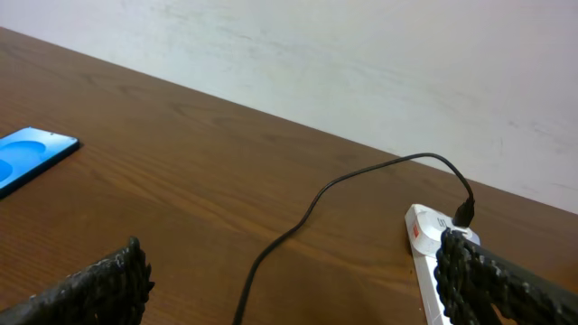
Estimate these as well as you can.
Input: 50cm forward along the gripper axis — would that still leave it short of the phone at (34, 148)?
Output: no
Input: sideways offset the phone at (34, 148) vs gripper
Roughly is fine. Tell me briefly.
Output: It's 31cm left.
